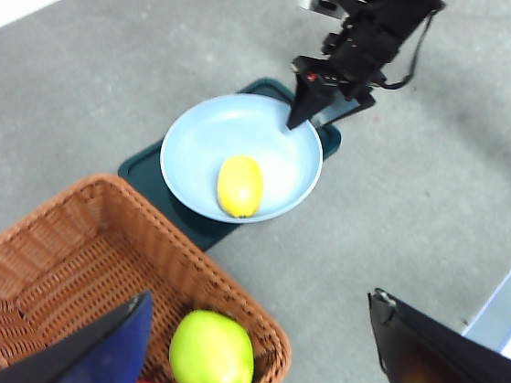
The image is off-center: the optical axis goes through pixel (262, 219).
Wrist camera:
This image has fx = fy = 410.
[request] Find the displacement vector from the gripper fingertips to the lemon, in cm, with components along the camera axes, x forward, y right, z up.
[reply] (33.6, -2.6, 6.6)
